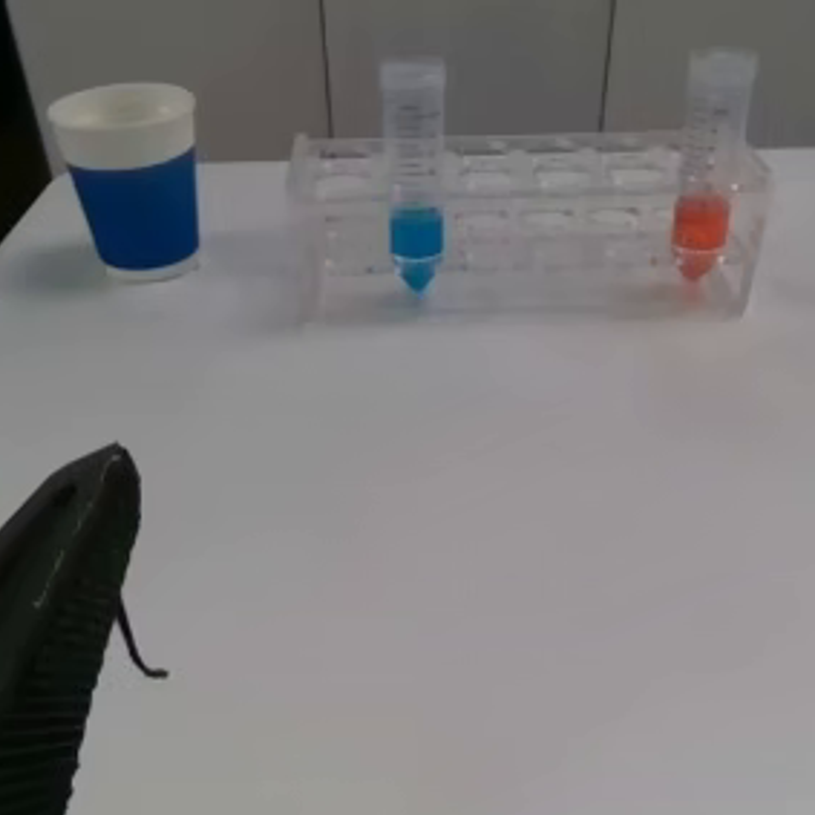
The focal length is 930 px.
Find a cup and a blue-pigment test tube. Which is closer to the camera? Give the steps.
Cup: at (145, 231), depth ≈ 51.7 cm
Blue-pigment test tube: at (407, 73), depth ≈ 44.0 cm
Depths: 44.0 < 51.7
Closer: blue-pigment test tube
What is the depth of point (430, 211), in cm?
46.7
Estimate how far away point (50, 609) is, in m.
0.087
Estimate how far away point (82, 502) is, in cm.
9.8
